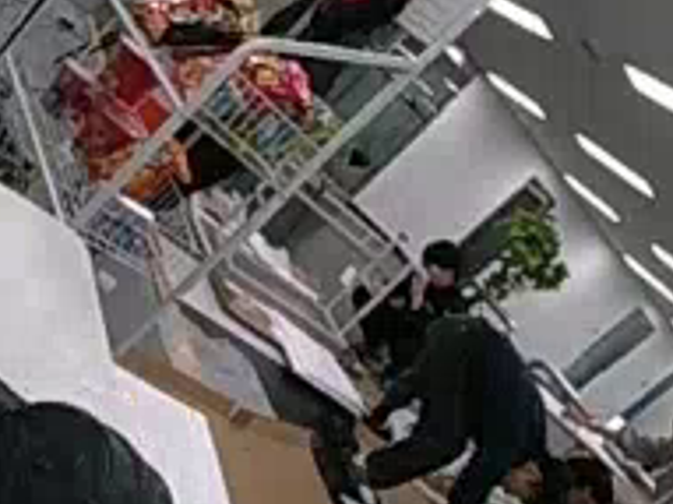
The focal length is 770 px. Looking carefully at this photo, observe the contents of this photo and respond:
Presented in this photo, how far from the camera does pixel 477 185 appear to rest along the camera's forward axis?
7.186 meters

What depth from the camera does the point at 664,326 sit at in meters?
7.756

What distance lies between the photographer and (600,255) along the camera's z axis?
756.7 cm

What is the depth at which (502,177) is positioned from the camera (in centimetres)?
723.8

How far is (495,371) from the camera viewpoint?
3247mm

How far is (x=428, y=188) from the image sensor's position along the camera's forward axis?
7.109 meters

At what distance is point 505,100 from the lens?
7268 millimetres

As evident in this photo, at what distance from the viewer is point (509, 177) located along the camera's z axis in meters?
7.257
